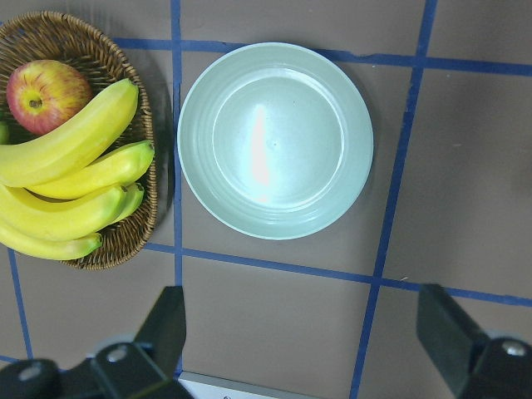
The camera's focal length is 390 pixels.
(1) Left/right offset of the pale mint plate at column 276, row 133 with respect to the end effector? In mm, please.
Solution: left 13
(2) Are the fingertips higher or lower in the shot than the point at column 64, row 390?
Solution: higher
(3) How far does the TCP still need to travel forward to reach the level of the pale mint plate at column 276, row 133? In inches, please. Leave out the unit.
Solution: 10.0
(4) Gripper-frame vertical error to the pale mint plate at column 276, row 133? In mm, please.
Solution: up 54
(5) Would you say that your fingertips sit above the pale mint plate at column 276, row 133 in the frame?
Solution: no
